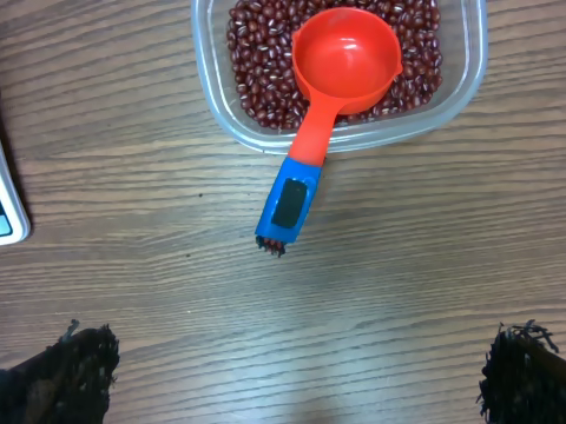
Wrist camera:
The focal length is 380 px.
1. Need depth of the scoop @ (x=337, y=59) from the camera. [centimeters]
24.3 centimeters
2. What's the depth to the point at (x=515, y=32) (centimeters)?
26.1 centimeters
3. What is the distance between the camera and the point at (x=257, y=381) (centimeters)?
33.2 centimeters
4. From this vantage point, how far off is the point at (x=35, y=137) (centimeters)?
31.0 centimeters
